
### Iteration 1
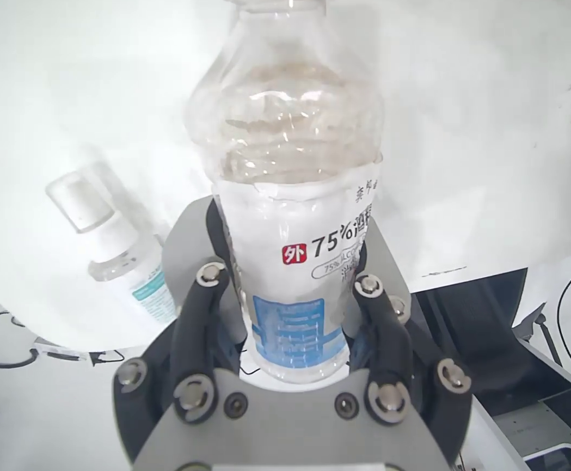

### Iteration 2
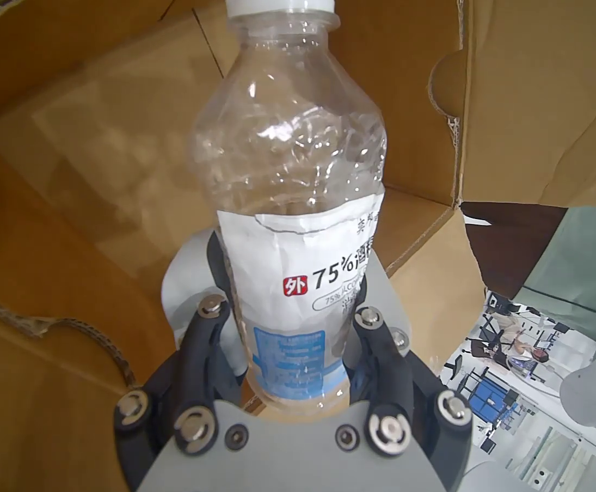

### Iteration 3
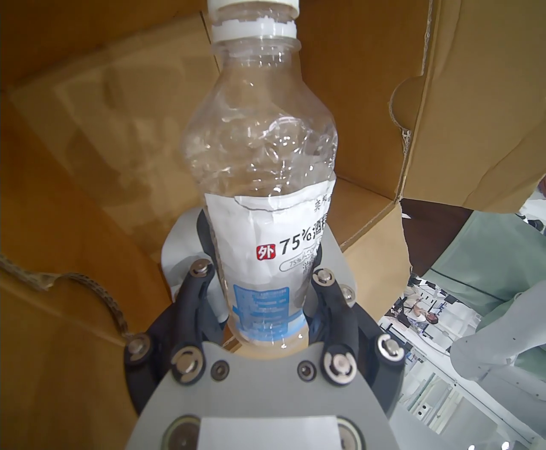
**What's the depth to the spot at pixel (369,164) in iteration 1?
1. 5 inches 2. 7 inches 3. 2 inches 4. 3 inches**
4.

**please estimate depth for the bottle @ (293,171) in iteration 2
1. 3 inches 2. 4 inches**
1.

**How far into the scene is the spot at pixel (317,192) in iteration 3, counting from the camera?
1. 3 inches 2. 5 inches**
1.

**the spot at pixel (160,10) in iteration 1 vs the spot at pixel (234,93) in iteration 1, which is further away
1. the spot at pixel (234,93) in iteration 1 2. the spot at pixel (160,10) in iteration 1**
2.

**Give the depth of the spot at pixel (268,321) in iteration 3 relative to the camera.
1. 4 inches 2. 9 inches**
1.

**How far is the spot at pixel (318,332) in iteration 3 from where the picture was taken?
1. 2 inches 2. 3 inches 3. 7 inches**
2.

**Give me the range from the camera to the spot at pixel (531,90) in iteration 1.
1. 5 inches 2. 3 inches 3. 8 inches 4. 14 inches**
1.

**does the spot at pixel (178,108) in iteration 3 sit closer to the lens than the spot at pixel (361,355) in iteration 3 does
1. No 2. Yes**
1.

